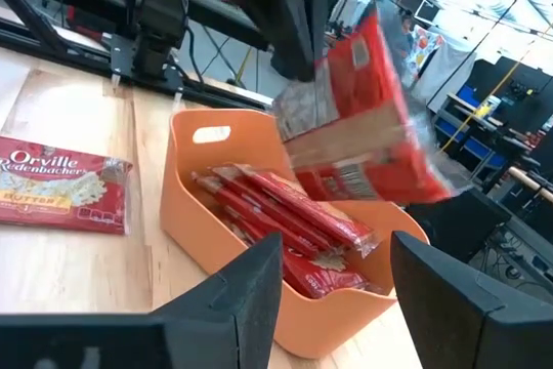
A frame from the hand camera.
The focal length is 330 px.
[request] Is the basket @ [205, 221] less than 14 cm from the gripper's fingertips? Yes or no?
[reply] no
